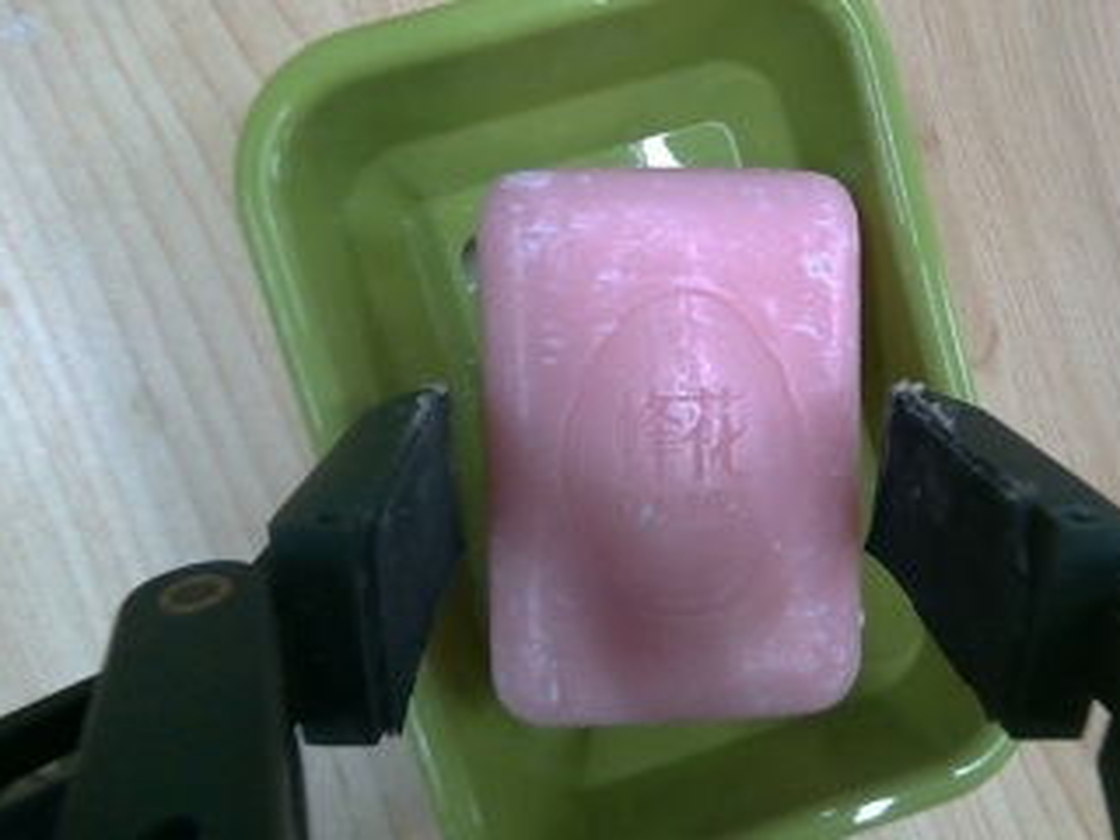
How far do you reckon the green oblong dish seen at (306, 159) is from the pink stamped soap bar seen at (673, 435)?
About 63 millimetres, straight-line.
Determine whether the pink stamped soap bar is narrower than 20 millimetres.
no
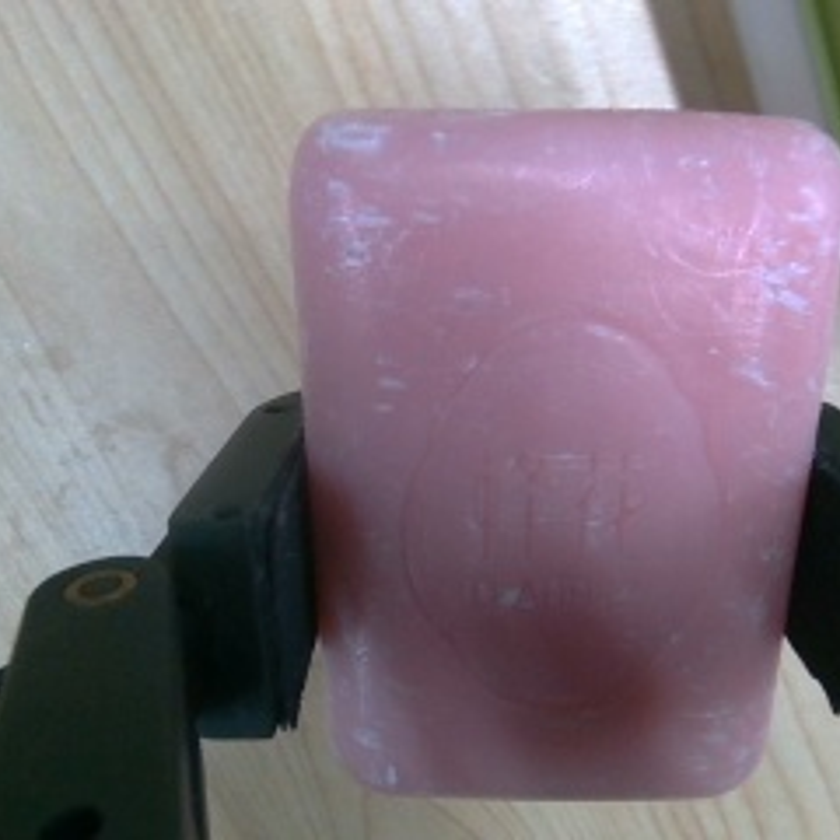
Determine whether the pink rectangular soap bar is narrower than 23 millimetres.
no
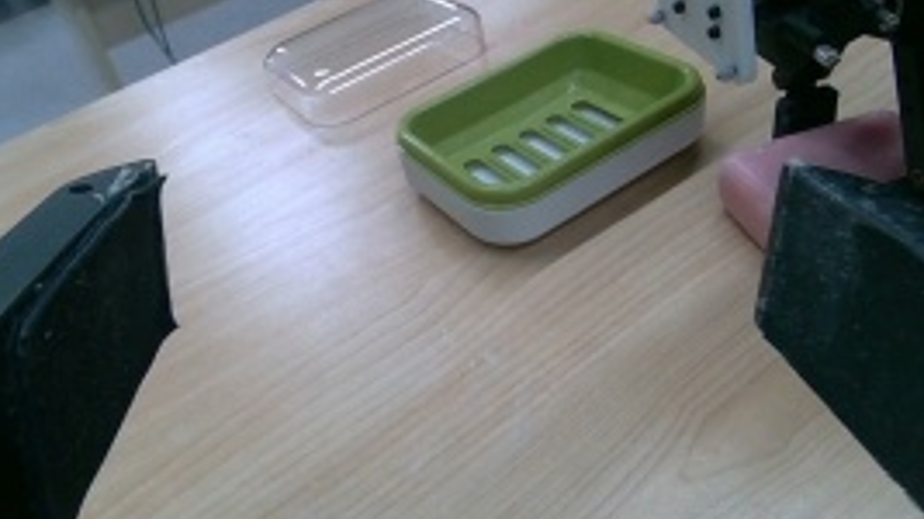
Determine whether the green soap dish is narrower than 310 millimetres.
yes
